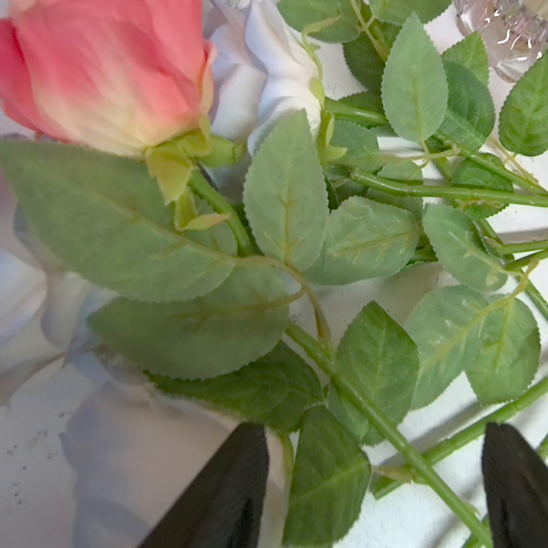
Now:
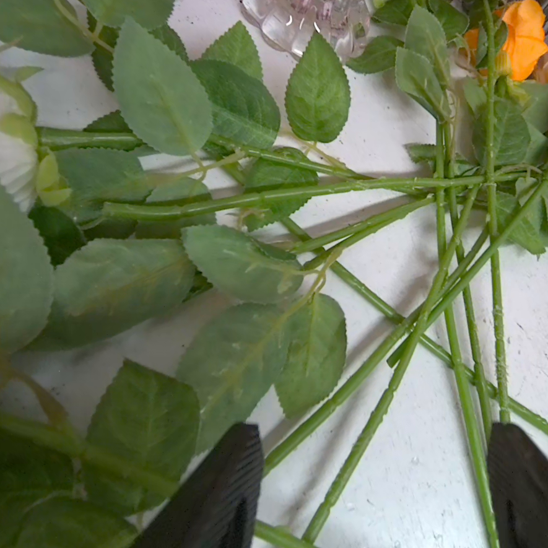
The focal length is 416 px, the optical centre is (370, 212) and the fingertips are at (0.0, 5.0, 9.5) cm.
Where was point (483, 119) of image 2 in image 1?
out of view
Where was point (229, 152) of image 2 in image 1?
[445, 147]
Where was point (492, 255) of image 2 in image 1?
out of view
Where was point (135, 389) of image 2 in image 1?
[368, 333]
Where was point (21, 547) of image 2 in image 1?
[305, 437]
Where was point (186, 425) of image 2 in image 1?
[406, 380]
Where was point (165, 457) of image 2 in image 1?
[387, 403]
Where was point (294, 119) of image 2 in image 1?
[505, 128]
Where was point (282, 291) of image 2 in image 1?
[489, 285]
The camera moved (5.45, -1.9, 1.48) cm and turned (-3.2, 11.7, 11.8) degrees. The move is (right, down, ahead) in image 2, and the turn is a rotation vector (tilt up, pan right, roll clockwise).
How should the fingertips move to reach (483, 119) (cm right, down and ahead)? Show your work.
In image 1: out of view, so can't triangulate
Estimated depth ≈ 29.7 cm
Right of the camera ≈ 8.1 cm
Down from the camera ≈ -6.2 cm
From the fingertips = (right, down, depth) - fingertips = (8.1, -6.2, 29.7) - (0.0, 5.0, 9.5) = (8.1, -11.2, 20.2) cm
Between the fingers? no
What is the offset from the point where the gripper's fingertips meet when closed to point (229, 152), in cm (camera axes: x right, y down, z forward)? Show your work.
In image 1: (445, 147)
Lens distortion: small
With the camera's turn undone = (445, 147) rotated by (3.2, -11.7, -11.8) degrees = (343, 119)
Disparity in x = 343 - 229 = 114 px
Pixels from centre = 343 - 370 = -27 px
Depth = (focal length * move right - pixels from centre * move ahead) / disparity = (416 * 5.45 - (-27) * 1.48) / 114 = (2267.2 - (-39.96)) / 114 = 2307.16 / 114 = 20.2 cm
Right of the camera = (x - centre x) * depth / focal length = (229 - 370) * 20.2 / 416 = -6.8 cm
Down from the camera = (y - centre y) * depth / focal length = (152 - 212) * 20.2 / 416 = -2.9 cm
From the fingertips = (right, down, depth) - fingertips = (-6.8, -2.9, 20.2) - (0.0, 5.0, 9.5) = (-6.8, -7.9, 10.7) cm
Between the fingers? no
